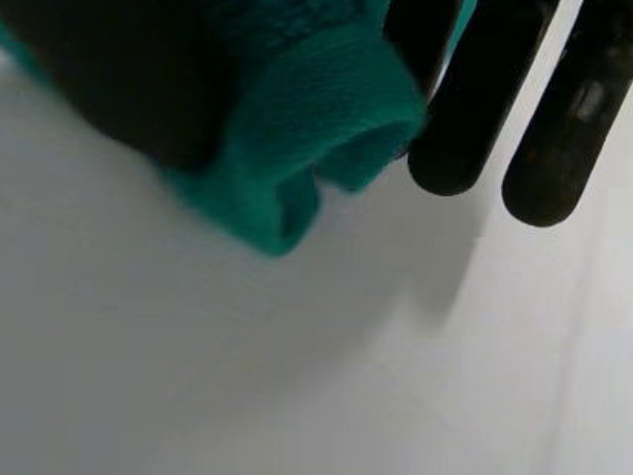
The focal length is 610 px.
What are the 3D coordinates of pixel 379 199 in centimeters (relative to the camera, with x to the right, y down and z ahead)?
(1.7, -1.0, 15.7)

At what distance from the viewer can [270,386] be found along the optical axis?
0.379 feet

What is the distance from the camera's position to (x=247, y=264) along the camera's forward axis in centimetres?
12.6

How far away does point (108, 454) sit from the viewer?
0.316ft

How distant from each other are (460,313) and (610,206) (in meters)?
0.110

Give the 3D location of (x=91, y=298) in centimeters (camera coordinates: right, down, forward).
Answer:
(-3.8, 1.0, 10.7)

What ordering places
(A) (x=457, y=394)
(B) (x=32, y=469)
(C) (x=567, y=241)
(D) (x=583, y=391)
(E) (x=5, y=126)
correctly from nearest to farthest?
(B) (x=32, y=469), (E) (x=5, y=126), (A) (x=457, y=394), (D) (x=583, y=391), (C) (x=567, y=241)

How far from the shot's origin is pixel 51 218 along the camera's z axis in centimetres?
11.0

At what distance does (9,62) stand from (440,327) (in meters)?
0.109

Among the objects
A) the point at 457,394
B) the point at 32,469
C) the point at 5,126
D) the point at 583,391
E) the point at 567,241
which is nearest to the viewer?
the point at 32,469

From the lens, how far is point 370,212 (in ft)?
0.502

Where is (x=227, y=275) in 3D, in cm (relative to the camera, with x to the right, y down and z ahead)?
(-1.8, 0.7, 12.3)

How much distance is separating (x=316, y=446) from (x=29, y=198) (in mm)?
68

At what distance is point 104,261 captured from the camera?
0.111m

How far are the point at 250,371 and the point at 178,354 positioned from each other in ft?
0.046

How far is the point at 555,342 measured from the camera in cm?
16.6

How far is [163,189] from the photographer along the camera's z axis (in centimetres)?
12.5

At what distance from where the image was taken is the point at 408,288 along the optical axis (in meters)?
0.147

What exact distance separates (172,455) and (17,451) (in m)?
0.023

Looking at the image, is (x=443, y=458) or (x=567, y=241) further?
(x=567, y=241)

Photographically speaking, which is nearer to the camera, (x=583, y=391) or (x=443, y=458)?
(x=443, y=458)

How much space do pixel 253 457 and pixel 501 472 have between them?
6.0cm

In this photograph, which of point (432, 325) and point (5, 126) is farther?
point (432, 325)
